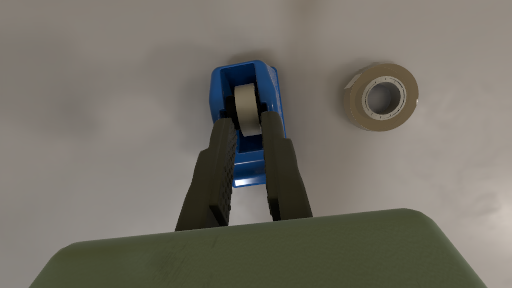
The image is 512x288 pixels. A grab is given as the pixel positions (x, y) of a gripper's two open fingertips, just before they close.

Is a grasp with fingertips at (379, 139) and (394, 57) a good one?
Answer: Yes

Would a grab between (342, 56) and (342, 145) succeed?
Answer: No

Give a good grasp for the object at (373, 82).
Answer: [[377, 52], [377, 142]]

